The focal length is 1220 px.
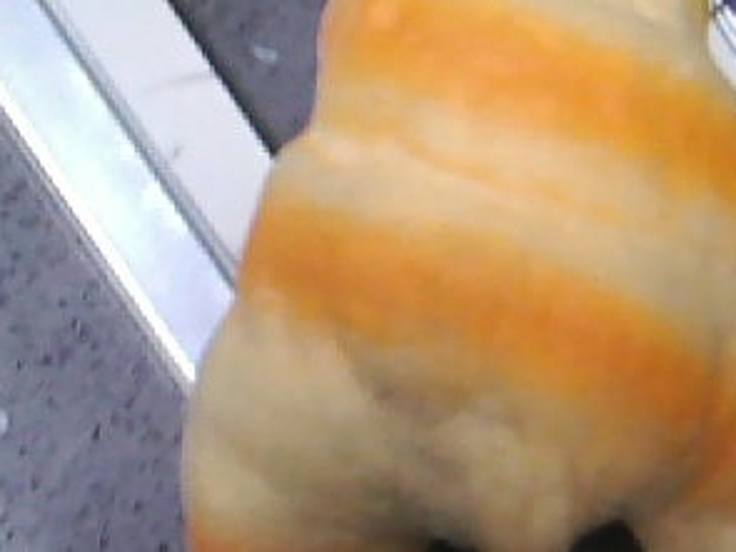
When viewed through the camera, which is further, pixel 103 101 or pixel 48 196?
pixel 48 196

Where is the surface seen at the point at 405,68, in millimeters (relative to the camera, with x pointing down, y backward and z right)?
(-21, -124, 4)

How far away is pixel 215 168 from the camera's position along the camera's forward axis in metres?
0.255

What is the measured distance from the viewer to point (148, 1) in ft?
0.842

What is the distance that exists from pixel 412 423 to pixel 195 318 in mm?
144

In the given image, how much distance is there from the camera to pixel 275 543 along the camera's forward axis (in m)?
0.119

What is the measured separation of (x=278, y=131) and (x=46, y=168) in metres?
0.059

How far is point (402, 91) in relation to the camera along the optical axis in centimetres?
12.4

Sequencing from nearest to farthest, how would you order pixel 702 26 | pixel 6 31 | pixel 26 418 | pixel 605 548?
pixel 605 548 < pixel 702 26 < pixel 6 31 < pixel 26 418

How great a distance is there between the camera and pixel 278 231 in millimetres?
125

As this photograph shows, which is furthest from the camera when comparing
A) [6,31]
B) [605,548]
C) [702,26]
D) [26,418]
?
[26,418]

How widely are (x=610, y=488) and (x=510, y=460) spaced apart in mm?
10

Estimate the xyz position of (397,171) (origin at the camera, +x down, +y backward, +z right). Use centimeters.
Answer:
(-1.0, -12.0, 0.3)

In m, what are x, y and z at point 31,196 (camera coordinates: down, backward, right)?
(-0.017, -0.282, -0.072)

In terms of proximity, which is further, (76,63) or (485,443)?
(76,63)

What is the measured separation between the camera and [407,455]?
114mm

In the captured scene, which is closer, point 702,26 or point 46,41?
point 702,26

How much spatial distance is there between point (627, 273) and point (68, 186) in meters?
0.161

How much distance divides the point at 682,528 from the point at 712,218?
3.2 cm

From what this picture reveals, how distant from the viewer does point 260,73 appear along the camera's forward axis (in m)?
0.295

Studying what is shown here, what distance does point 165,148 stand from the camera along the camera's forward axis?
25.5cm

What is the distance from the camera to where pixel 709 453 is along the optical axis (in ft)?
0.387

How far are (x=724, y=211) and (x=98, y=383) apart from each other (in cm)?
18.3
